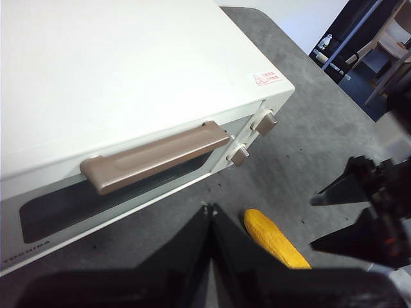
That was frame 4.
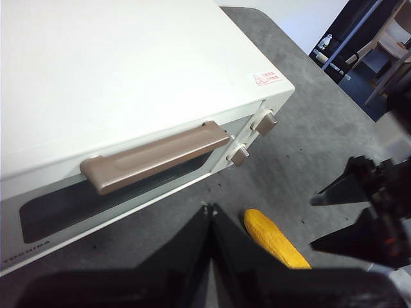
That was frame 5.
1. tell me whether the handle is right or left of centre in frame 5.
Left
